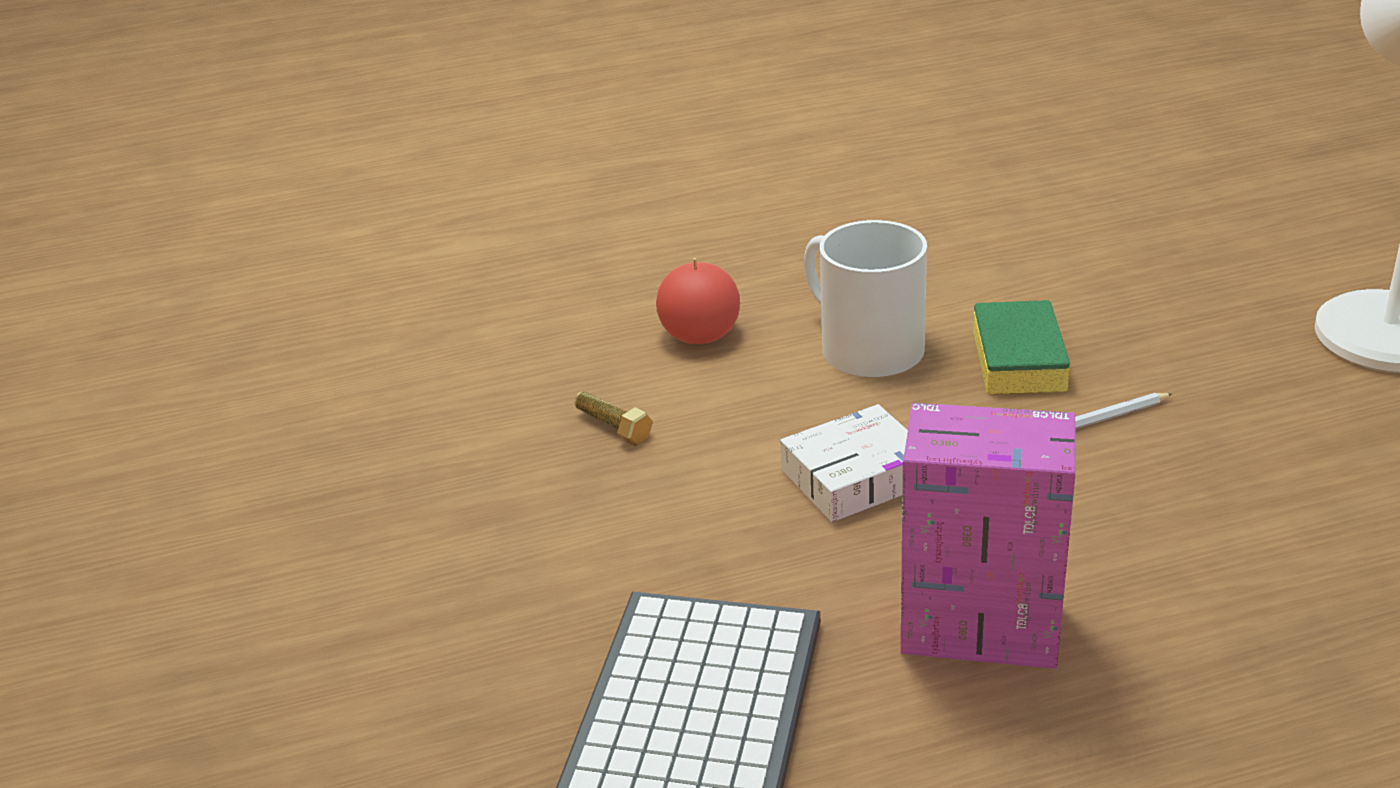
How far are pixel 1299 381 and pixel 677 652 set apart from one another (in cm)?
57.1

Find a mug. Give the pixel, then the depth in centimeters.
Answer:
(870,301), 116.9 centimeters

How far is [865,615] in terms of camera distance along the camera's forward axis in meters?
0.97

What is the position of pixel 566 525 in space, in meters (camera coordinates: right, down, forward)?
(-0.099, 0.097, 1.076)

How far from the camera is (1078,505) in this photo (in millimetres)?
1054

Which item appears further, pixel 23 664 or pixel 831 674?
pixel 23 664

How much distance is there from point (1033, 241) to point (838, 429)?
390 millimetres

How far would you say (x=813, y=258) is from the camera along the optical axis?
1256 mm

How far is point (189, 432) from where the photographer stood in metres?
1.21

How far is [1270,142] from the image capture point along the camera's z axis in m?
1.52

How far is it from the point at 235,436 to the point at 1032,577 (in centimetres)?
67.1

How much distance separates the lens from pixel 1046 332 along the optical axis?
119.5cm

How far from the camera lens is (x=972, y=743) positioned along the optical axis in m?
0.88

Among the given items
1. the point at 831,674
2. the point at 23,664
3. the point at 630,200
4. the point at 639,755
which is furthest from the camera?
the point at 630,200

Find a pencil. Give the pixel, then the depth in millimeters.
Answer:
(1119, 409), 1135 millimeters

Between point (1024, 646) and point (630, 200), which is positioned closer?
point (1024, 646)

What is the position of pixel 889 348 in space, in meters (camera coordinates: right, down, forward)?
(0.156, -0.037, 1.195)

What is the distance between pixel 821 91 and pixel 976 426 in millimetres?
917

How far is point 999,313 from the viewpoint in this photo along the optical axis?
1.22m
